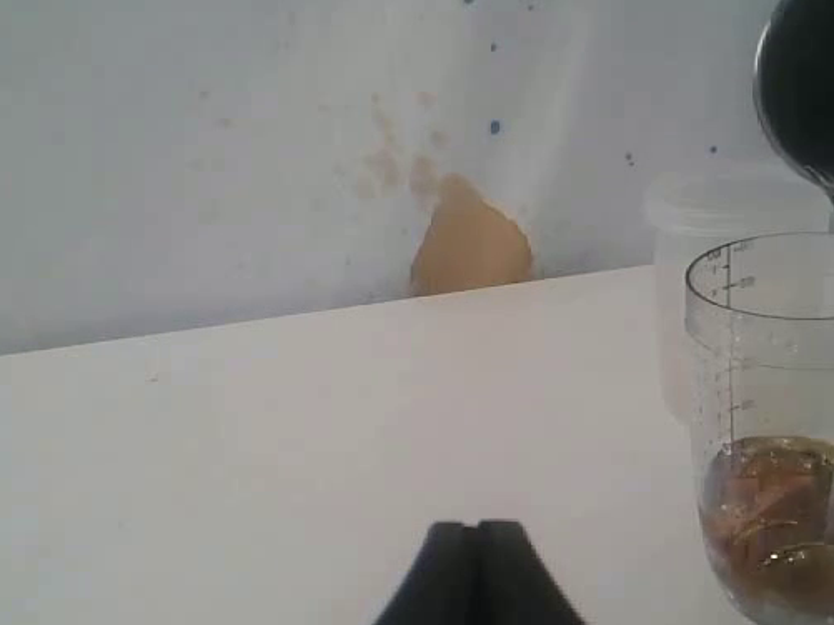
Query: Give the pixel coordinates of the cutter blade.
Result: I can't spot any cutter blade.
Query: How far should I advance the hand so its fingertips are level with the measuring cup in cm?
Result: Approximately 16.2 cm.
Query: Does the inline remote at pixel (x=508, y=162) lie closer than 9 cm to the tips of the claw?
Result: I don't see an inline remote.
